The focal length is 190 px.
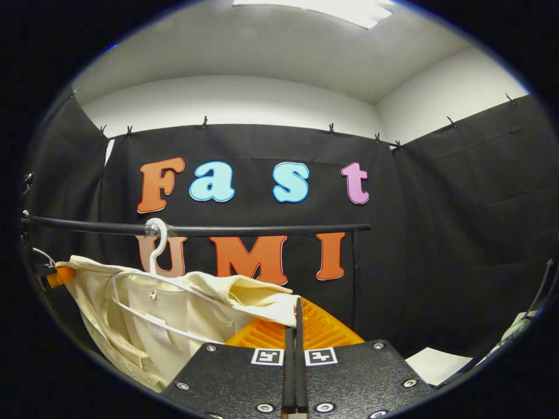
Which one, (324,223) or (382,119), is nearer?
(324,223)

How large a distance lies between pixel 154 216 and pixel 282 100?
1.500 m

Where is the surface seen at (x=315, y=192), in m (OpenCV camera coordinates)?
(0.196, -0.108, 1.005)

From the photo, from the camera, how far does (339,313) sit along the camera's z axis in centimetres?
85.2

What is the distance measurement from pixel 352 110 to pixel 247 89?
1.165 metres

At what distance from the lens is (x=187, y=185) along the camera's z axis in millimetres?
900

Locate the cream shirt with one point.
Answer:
(173,308)

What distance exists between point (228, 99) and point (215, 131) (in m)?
0.594

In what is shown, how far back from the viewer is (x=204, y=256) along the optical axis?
858mm

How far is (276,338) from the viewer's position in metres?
0.081

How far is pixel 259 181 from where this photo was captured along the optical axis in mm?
977

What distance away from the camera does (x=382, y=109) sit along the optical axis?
72.26 inches

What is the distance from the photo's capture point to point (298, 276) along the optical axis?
892mm

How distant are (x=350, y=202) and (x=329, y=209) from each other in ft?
0.501

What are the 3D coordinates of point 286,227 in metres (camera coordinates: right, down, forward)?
(0.012, 0.037, 0.343)

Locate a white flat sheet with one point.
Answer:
(435, 364)

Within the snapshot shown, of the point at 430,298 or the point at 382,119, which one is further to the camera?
the point at 382,119

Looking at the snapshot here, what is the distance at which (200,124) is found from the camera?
3.395 feet

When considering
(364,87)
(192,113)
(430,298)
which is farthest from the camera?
(364,87)

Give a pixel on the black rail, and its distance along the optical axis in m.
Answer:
(243, 230), 0.311 m
